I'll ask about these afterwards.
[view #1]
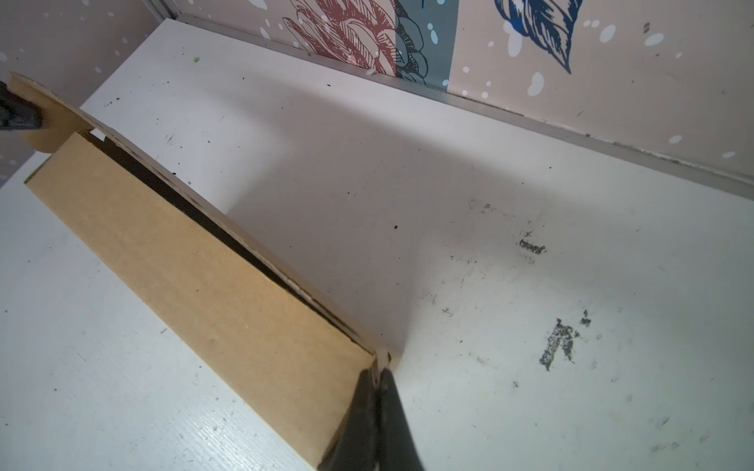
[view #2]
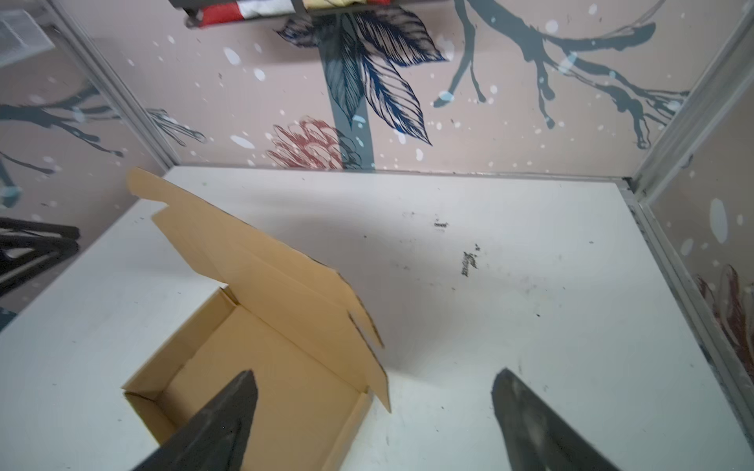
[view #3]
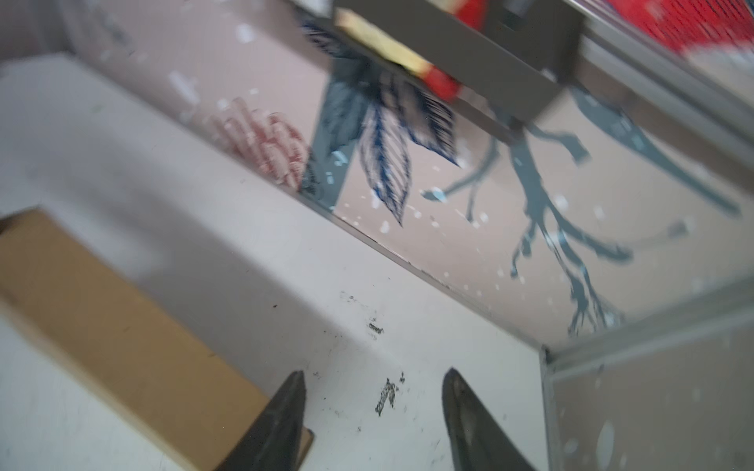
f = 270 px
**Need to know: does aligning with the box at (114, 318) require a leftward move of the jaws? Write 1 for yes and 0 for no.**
1

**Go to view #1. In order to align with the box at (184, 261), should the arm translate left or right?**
From what I can see, left.

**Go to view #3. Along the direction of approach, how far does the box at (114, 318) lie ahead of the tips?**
Around 84 millimetres to go.

